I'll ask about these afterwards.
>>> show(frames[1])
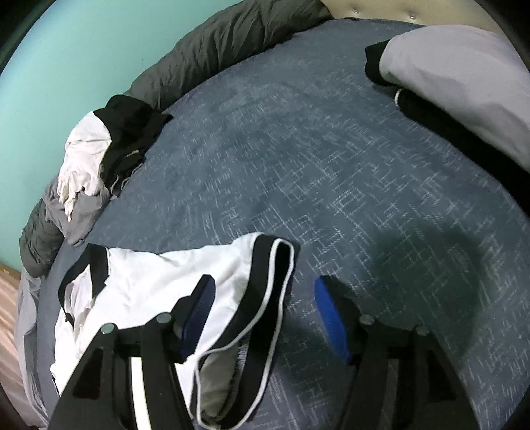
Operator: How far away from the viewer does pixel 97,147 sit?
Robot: approx. 38.4 cm
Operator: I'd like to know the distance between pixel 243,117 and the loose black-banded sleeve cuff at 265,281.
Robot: approx. 24.4 cm
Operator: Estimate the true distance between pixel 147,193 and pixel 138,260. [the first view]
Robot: approx. 14.6 cm
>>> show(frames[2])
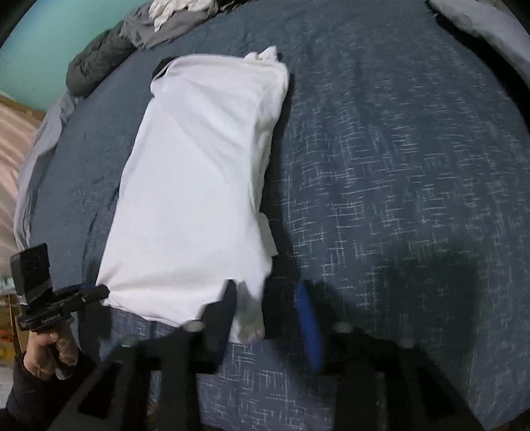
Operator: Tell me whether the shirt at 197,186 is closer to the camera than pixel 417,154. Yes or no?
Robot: no
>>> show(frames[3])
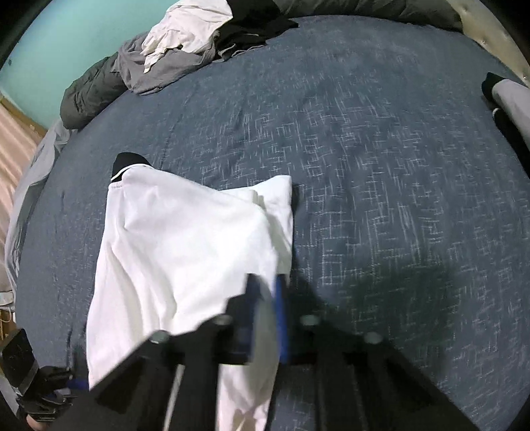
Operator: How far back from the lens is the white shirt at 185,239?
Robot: approx. 15.6 cm
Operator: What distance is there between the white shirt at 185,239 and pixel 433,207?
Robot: approx. 20.1 cm
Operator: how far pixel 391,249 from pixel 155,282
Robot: approx. 18.4 cm
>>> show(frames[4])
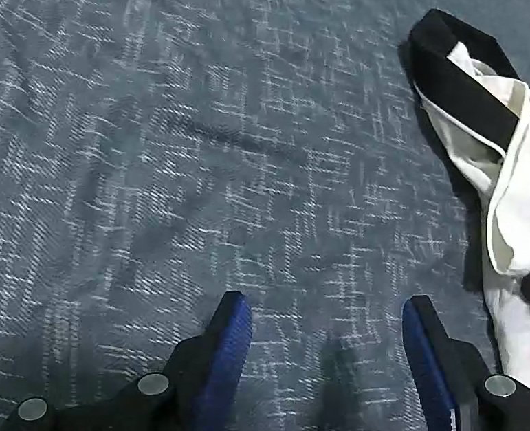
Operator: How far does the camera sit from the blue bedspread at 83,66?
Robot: approx. 14.9 cm
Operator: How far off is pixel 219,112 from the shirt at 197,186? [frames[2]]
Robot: approx. 8.7 cm
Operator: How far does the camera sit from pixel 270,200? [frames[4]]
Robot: approx. 16.5 cm
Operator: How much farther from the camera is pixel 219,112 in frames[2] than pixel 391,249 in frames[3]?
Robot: 8.6 cm
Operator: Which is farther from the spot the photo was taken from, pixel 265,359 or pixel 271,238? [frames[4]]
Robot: pixel 271,238
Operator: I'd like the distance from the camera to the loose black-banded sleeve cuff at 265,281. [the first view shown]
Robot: approx. 12.3 cm
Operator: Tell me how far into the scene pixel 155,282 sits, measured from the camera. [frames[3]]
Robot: approx. 14.6 cm
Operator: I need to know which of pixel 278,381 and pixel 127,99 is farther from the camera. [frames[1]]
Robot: pixel 127,99
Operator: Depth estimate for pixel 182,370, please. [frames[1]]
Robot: approx. 11.7 cm
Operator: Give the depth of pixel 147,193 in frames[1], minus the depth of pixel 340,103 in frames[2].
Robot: 11.0 cm
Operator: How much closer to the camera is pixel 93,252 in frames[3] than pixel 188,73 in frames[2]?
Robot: 4.1 cm
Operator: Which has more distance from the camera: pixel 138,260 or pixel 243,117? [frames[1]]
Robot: pixel 243,117
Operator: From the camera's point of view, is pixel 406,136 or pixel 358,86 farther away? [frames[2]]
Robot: pixel 358,86
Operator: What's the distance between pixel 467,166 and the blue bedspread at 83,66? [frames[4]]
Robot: approx. 19.6 cm
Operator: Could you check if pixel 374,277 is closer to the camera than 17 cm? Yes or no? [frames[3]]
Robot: yes
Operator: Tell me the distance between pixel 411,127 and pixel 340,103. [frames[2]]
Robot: approx. 7.2 cm
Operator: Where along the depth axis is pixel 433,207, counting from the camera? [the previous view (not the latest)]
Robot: approx. 12.5 cm
